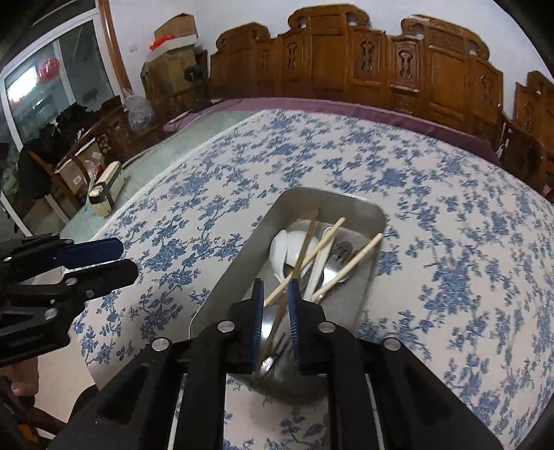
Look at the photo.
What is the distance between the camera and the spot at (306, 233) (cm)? 24.2
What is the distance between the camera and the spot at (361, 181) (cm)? 32.7
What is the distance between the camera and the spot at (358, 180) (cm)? 32.9
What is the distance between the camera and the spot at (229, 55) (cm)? 122.3
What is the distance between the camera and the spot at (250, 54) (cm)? 114.1
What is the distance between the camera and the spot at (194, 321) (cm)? 15.7
